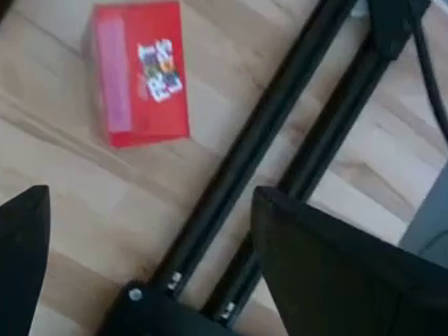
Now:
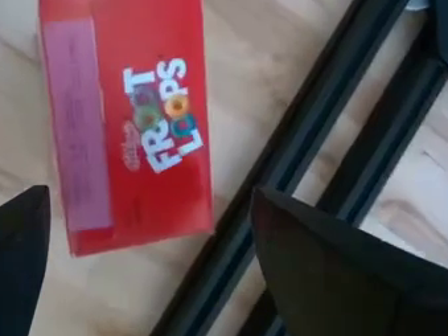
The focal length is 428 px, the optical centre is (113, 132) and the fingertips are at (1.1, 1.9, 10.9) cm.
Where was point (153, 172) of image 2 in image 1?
[155, 101]
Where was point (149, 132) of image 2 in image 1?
[152, 79]
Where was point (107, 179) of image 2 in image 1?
[130, 104]
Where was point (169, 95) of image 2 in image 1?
[162, 59]
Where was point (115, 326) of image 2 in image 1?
[136, 247]
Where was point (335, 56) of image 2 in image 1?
[298, 50]
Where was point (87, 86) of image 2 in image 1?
[119, 56]
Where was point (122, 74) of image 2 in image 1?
[137, 48]
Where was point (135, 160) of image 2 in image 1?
[145, 94]
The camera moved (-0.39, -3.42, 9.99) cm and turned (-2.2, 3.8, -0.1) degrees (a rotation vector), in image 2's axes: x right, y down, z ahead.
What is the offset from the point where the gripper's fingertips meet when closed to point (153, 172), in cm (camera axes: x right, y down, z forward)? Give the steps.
Match in image 1: (155, 101)
Lens distortion: small
Without the rotation = (155, 101) rotated by (2.2, -3.8, 0.1) degrees = (127, 85)
Parallax in y = 85 − 172 = -87 px
Pixels from centre = 85 − 132 = -47 px
Depth = (focal length × move down − pixels from centre × move ahead) / parallax = (428 × (-3.42) − (-47) × 9.99) / (-87) = (-1463.76 − (-469.53)) / (-87) = -994.23 / (-87) = 11.4 cm
Right of the camera = (x − centre x) × depth / focal length = (153 − 113) × 11.4 / 428 = 1.1 cm
Down from the camera = (y − centre y) × depth / focal length = (172 − 132) × 11.4 / 428 = 1.1 cm
From the fingertips = (right, down, depth) − fingertips = (1.1, 1.1, 11.4) − (1.1, 1.9, 10.9) = (0.0, -0.8, 0.5) cm
Is that point where the fingertips would close? maybe
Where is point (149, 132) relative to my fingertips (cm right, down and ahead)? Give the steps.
Match in image 1: (152, 79)
Lens distortion: small
Without the rotation = (152, 79) rotated by (2.2, -3.8, 0.1) degrees = (124, 63)
Parallax in y = 63 − 132 = -69 px
Pixels from centre = 63 − 132 = -69 px
Depth = (focal length × move down − pixels from centre × move ahead) / parallax = (428 × (-3.42) − (-69) × 9.99) / (-69) = (-1463.76 − (-689.31)) / (-69) = -774.45 / (-69) = 11.2 cm
Right of the camera = (x − centre x) × depth / focal length = (149 − 113) × 11.2 / 428 = 0.9 cm
Down from the camera = (y − centre y) × depth / focal length = (132 − 132) × 11.2 / 428 = 0.0 cm
From the fingertips = (right, down, depth) − fingertips = (0.9, 0.0, 11.2) − (1.1, 1.9, 10.9) = (-0.2, -1.9, 0.3) cm
Is that point where the fingertips would close? maybe
